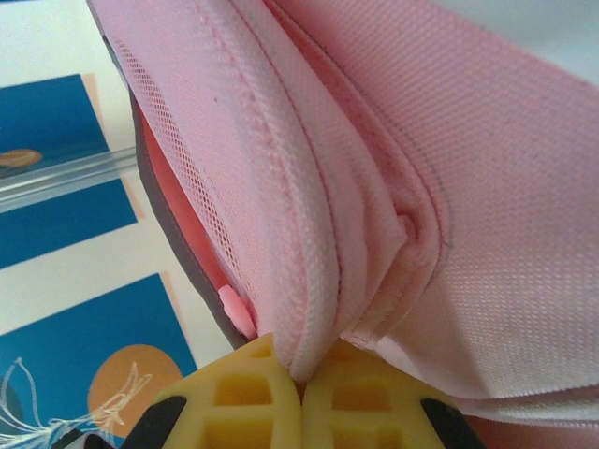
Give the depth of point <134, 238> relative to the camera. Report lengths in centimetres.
71.7 cm.

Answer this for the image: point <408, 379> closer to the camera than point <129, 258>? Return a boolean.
True

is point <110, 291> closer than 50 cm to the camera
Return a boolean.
False

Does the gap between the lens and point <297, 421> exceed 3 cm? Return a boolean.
True

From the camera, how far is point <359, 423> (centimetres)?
5.8 cm.

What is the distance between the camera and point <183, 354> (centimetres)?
69.8 cm.

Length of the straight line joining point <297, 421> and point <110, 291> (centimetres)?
72.4 cm.

